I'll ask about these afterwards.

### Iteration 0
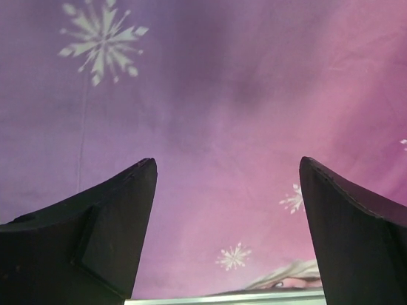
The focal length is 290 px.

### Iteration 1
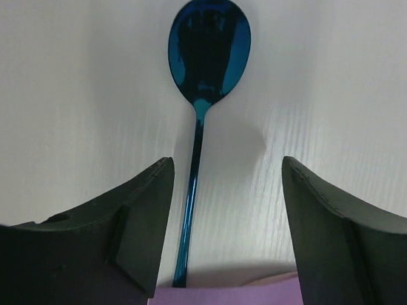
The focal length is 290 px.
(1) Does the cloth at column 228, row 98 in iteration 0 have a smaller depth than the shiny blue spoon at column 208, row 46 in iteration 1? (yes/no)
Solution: No.
